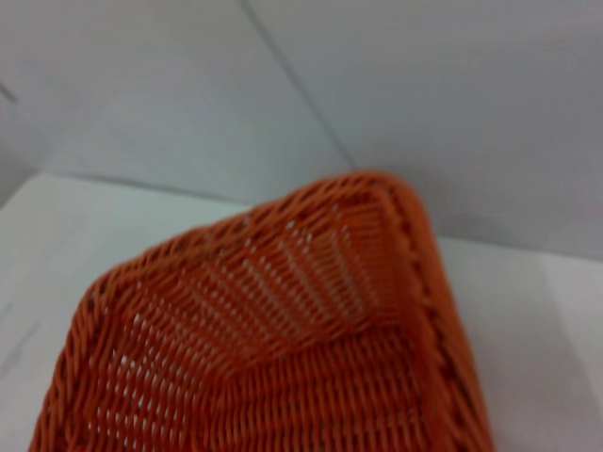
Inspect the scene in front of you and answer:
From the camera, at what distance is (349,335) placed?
14.02 inches

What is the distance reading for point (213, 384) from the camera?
382 mm

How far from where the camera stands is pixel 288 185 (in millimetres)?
416

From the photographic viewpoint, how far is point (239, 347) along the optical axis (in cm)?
37.9

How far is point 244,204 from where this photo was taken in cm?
48.7
